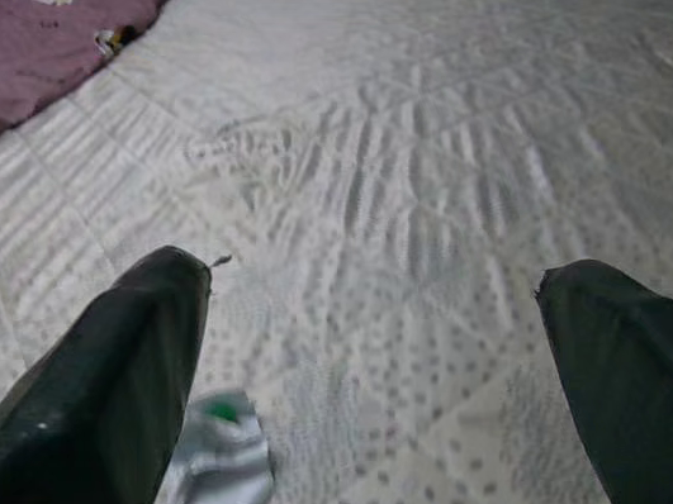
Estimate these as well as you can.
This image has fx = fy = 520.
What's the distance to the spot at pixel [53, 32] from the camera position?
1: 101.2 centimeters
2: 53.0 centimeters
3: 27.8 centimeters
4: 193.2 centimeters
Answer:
1
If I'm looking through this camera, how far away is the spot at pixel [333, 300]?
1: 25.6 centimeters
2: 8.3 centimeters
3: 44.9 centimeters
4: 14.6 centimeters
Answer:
3
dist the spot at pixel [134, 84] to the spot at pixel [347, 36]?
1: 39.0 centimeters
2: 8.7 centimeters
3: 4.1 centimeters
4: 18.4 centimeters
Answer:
1
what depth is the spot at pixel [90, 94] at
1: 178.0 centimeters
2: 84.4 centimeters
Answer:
2
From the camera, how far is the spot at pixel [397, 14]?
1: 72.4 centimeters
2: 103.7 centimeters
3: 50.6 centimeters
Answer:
2
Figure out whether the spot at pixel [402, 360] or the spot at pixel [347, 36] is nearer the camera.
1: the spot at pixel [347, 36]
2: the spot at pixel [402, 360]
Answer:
2
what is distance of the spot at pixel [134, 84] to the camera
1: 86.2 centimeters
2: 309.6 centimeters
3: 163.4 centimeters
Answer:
1
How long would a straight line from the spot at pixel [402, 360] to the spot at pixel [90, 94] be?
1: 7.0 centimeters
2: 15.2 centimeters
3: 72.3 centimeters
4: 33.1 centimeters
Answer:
3
